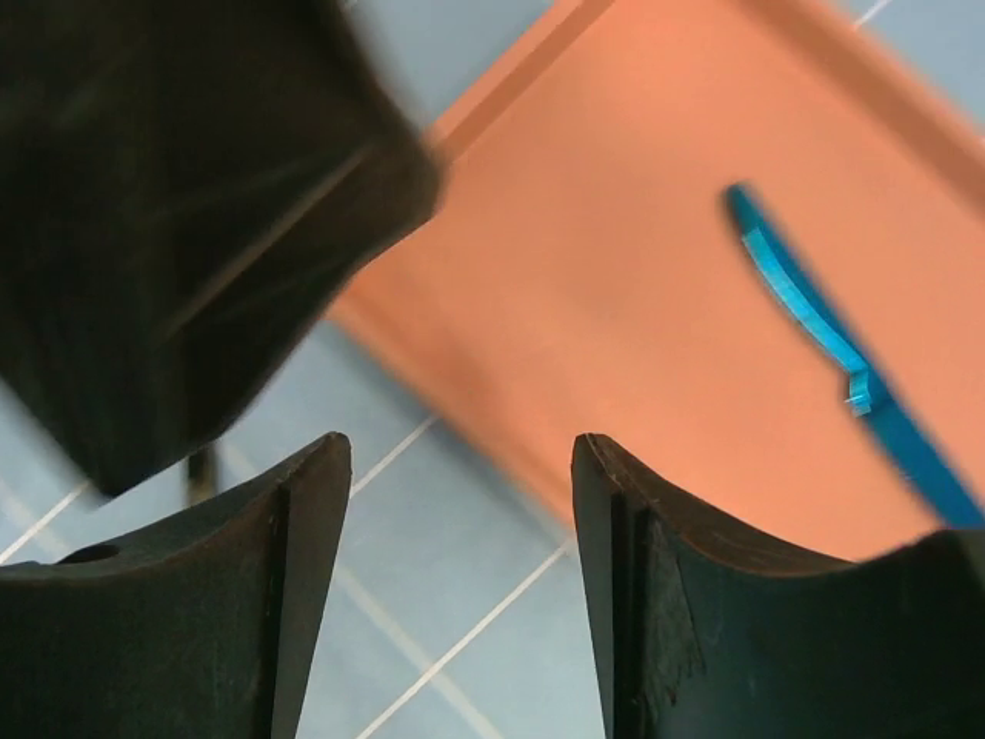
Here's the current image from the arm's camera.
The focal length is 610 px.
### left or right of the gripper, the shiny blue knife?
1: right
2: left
1

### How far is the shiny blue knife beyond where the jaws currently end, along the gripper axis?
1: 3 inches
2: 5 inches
1

